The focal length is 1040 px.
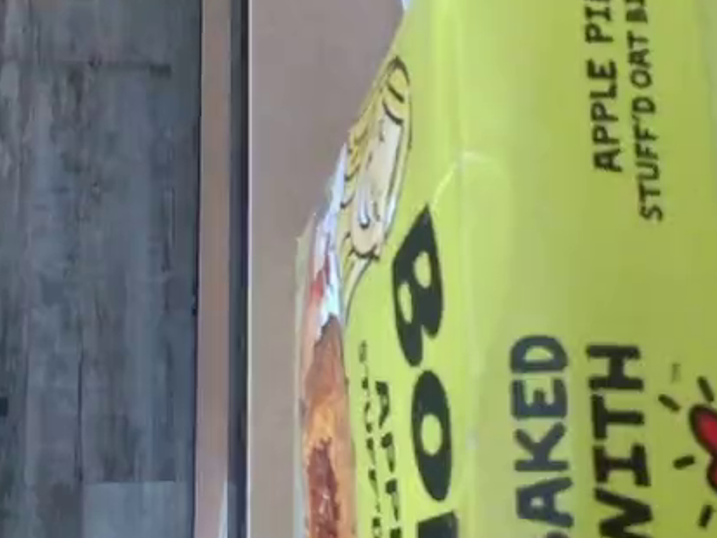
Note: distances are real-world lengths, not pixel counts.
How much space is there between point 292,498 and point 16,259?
2.641ft

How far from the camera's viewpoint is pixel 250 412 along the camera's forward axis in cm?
27.9

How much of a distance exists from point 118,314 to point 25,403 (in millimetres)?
120

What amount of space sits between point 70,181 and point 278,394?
0.813m

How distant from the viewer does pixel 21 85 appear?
105.7cm

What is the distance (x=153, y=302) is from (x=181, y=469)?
165 mm

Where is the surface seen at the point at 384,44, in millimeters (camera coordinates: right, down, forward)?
(8, -67, 315)

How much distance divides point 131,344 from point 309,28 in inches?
28.86

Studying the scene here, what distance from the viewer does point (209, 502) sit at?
0.901 meters

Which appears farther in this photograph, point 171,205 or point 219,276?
point 171,205

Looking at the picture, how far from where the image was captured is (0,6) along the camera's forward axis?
3.540 feet

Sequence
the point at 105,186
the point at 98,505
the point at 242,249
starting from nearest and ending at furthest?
the point at 242,249 → the point at 98,505 → the point at 105,186

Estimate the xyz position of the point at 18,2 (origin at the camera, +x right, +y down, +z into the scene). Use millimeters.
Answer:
(-351, -274, 1083)

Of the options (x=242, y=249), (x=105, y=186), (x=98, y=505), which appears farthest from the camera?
(x=105, y=186)

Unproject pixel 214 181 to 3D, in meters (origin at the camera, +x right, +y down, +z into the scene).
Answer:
(-0.136, -0.083, 0.988)

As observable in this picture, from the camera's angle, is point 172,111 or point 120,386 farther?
point 172,111

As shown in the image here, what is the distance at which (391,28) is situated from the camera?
1.040 feet

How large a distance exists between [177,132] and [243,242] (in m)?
0.797

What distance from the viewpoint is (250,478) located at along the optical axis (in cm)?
27.4

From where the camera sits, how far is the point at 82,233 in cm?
102.4

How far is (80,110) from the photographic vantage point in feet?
3.480

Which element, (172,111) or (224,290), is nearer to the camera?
(224,290)

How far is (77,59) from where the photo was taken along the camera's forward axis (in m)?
1.076
